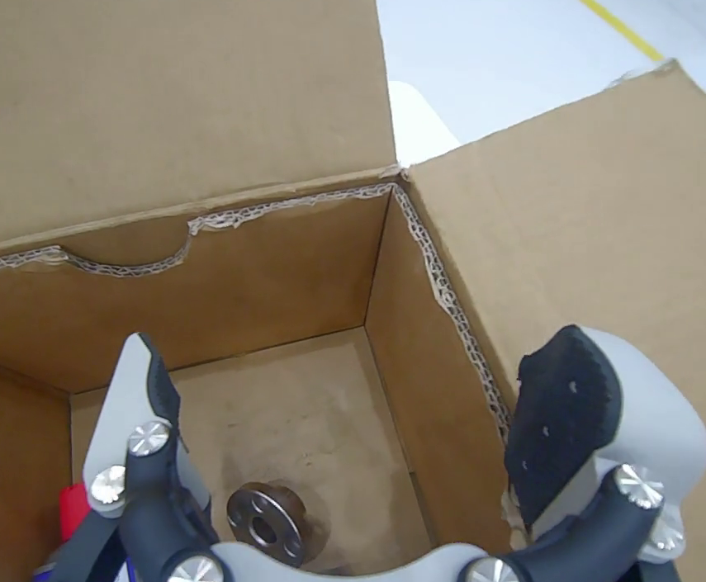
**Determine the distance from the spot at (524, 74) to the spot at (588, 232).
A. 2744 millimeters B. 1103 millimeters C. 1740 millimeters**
C

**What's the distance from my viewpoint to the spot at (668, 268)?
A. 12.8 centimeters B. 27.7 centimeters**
A

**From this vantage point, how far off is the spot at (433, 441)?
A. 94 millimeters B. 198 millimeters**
B

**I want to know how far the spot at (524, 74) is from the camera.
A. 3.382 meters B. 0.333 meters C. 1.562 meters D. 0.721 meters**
C

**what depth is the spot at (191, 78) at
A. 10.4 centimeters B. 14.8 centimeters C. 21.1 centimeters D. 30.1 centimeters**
B

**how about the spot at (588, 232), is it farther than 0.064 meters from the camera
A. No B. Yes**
B

